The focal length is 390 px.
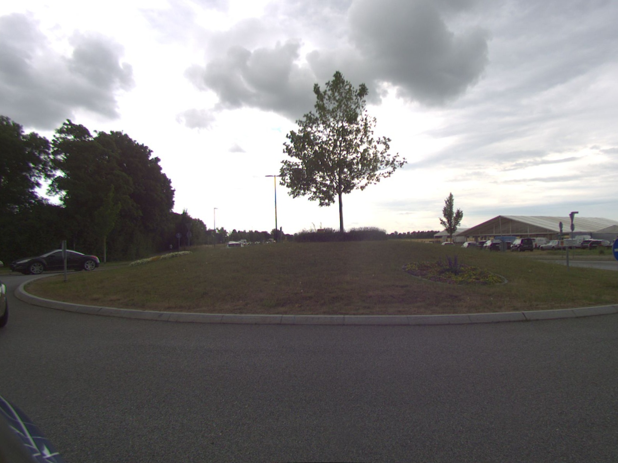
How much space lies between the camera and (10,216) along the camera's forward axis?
32.5 metres

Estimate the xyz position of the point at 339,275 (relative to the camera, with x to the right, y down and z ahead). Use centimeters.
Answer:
(78, 108, 968)

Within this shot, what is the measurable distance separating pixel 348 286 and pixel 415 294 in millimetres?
1492

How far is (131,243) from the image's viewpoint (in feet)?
146

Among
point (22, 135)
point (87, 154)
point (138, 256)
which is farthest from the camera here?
point (138, 256)

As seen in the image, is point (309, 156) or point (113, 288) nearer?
point (113, 288)

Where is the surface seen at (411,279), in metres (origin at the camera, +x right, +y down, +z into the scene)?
(2.56, 1.16, 9.42)

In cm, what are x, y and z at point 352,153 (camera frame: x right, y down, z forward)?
(181, -309, 1569)

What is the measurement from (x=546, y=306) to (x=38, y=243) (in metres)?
36.4

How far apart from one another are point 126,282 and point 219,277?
3035 mm

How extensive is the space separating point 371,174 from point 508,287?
37.4 feet

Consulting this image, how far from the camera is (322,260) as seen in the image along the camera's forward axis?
1165cm

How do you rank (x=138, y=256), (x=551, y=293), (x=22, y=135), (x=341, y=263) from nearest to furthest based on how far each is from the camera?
(x=551, y=293) → (x=341, y=263) → (x=22, y=135) → (x=138, y=256)

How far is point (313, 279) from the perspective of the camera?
9.33m

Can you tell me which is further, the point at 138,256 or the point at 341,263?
the point at 138,256

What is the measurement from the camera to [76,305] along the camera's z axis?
813 cm

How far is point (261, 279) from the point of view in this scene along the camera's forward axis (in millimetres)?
9460

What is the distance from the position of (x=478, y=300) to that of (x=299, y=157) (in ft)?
40.4

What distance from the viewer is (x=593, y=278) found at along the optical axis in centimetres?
1110

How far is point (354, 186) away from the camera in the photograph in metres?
19.2

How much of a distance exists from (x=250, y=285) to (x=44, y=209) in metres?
34.1

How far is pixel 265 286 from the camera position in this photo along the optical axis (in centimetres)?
892

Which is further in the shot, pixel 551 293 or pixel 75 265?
pixel 75 265
